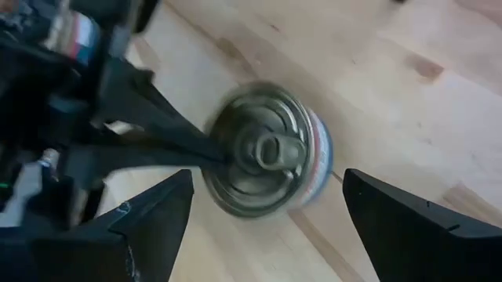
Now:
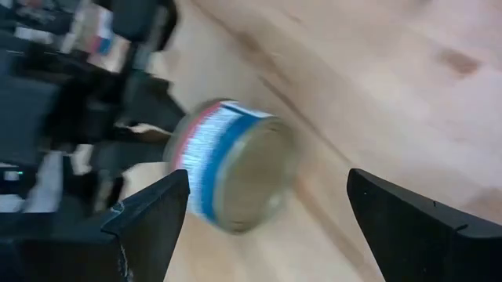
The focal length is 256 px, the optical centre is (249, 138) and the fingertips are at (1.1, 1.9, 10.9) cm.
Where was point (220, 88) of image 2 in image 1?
[201, 96]
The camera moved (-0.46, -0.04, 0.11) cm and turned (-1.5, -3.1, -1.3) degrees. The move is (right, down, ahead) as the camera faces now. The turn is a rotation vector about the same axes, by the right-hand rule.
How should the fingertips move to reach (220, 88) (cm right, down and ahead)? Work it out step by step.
In image 1: (201, 96)
Lens distortion: small
Without the rotation = (201, 96) rotated by (1.5, 3.1, 1.3) degrees = (216, 89)
Disparity in x = 216 − 220 = -4 px, too small to triangulate
Depth ≈ 25.4 cm
Right of the camera = (x − centre x) × depth / focal length = (220 − 249) × 25.4 / 256 = -2.9 cm
Down from the camera = (y − centre y) × depth / focal length = (88 − 138) × 25.4 / 256 = -5.0 cm
Offset = (right, down, depth) − fingertips = (-2.9, -5.0, 25.4) − (1.1, 1.9, 10.9) = (-4.0, -6.9, 14.5) cm
Between the fingers? no
